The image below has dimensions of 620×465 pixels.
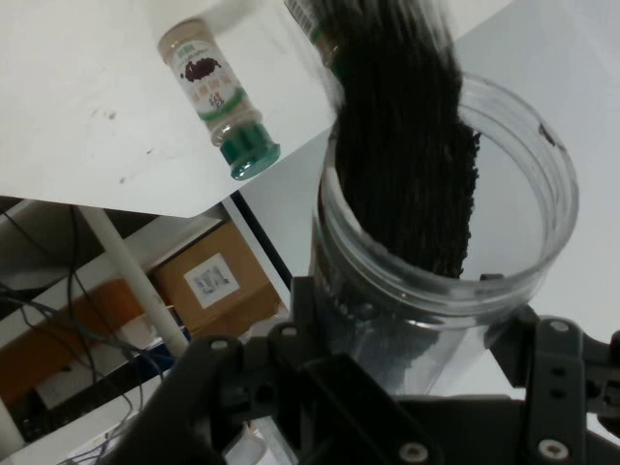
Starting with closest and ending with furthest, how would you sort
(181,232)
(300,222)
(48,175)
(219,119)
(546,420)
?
1. (546,420)
2. (219,119)
3. (48,175)
4. (300,222)
5. (181,232)

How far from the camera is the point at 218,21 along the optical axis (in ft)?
1.314

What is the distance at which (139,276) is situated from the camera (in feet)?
3.761

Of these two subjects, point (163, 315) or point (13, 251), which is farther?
point (13, 251)

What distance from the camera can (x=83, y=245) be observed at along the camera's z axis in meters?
1.317

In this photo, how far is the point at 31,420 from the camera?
1266mm

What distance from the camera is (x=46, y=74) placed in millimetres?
345

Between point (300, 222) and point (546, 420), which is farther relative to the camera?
point (300, 222)

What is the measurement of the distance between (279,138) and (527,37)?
0.398m

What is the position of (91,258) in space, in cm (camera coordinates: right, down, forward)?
(-49.3, 5.9, 132.6)

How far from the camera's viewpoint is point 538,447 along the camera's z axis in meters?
0.096

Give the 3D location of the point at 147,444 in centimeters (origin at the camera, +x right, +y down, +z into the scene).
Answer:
(-2.8, 3.7, 10.2)

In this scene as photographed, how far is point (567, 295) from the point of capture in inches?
35.05

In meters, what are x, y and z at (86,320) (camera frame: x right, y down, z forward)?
(-0.461, 0.182, 1.216)

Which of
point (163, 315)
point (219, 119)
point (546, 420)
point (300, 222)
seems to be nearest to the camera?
point (546, 420)

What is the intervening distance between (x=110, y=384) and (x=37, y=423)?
0.195m

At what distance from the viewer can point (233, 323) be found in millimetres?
1298

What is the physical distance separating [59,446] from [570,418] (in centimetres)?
90.3

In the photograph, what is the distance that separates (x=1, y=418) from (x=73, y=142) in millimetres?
554

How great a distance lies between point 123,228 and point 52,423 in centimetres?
44.0

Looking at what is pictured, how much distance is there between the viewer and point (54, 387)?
1.254 m

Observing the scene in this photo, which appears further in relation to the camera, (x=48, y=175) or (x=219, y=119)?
(x=48, y=175)

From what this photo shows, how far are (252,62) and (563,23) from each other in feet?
1.764
